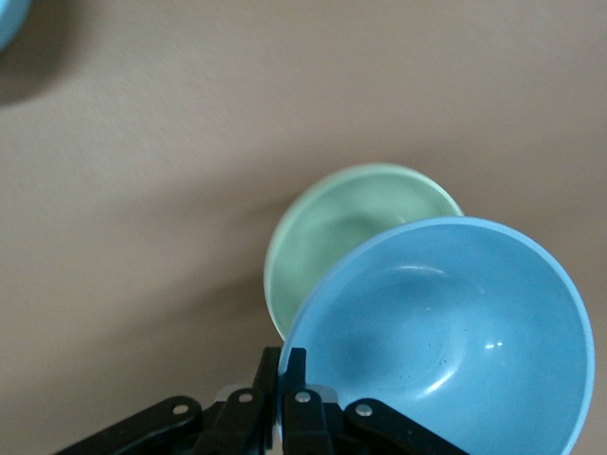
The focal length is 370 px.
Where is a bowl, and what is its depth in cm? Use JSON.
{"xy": [361, 201], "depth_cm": 23.9}
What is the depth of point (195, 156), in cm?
23.7
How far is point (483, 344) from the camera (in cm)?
17.1
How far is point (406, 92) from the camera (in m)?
0.260
